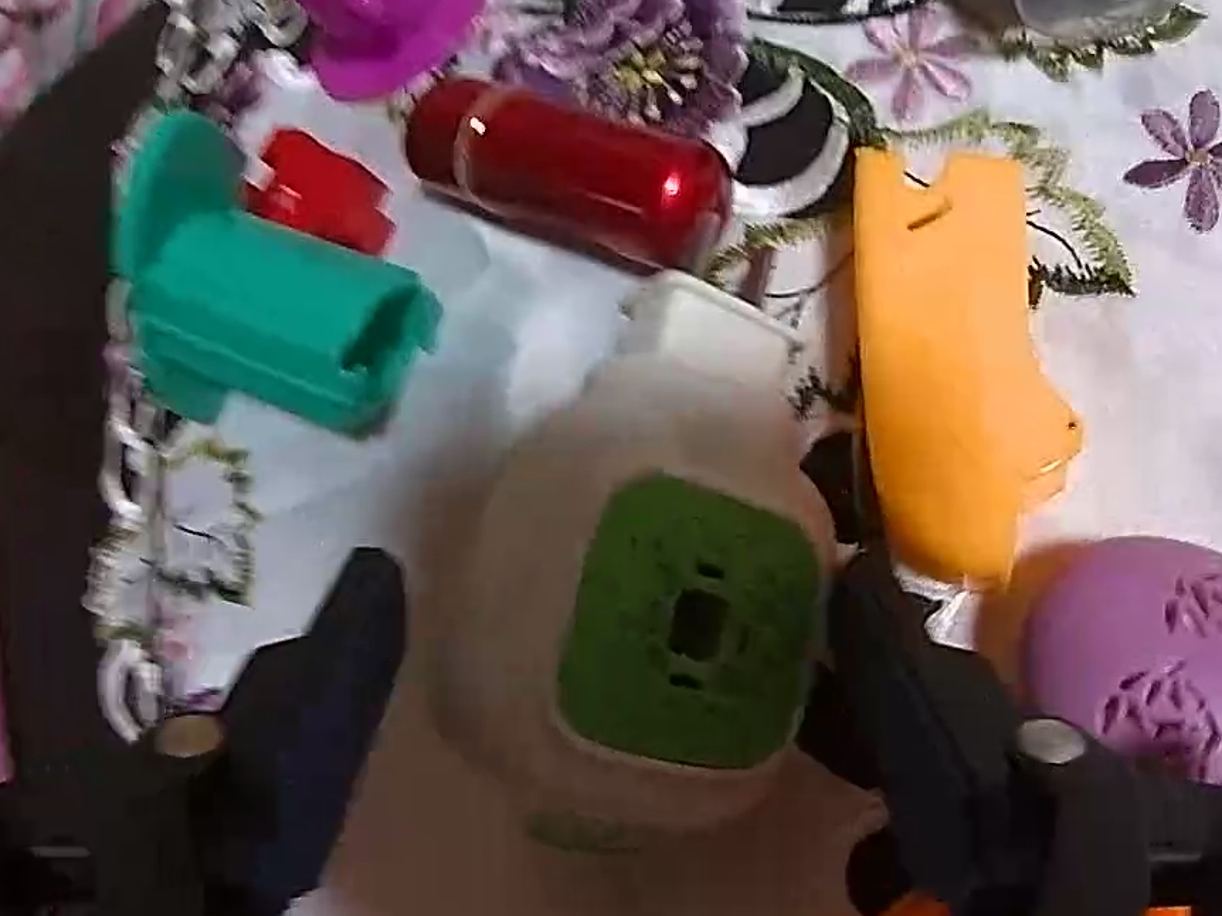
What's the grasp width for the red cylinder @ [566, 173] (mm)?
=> 25
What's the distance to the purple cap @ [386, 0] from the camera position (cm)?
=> 20.2
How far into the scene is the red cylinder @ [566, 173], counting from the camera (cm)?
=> 15.8
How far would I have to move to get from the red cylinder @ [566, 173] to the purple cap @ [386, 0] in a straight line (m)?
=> 0.085
